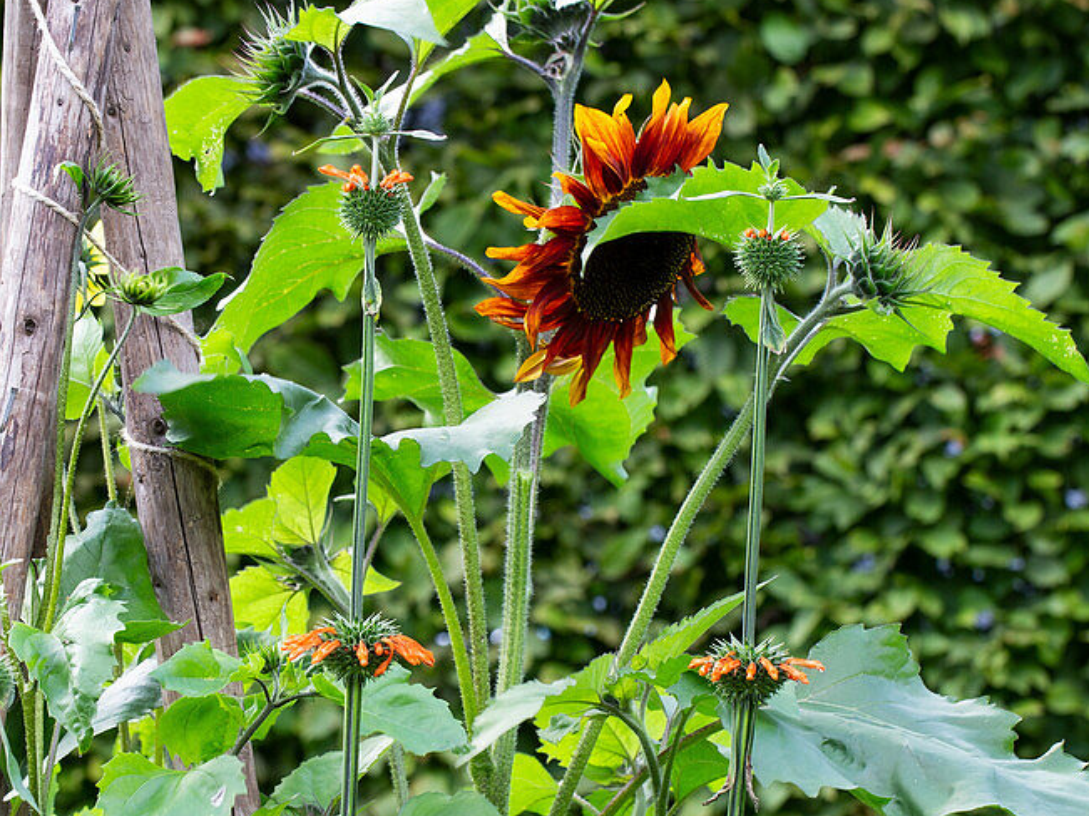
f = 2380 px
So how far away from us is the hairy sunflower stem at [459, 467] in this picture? Maybe 1.377 m.
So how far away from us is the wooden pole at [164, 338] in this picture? Maybe 1.477 m.
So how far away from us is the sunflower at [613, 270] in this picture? Maybe 1.348 m.
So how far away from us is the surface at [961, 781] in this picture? Maybe 1.216 m.
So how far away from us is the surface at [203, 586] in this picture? Maybe 1.454 m.
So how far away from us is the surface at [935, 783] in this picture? Maybe 1.214 m.
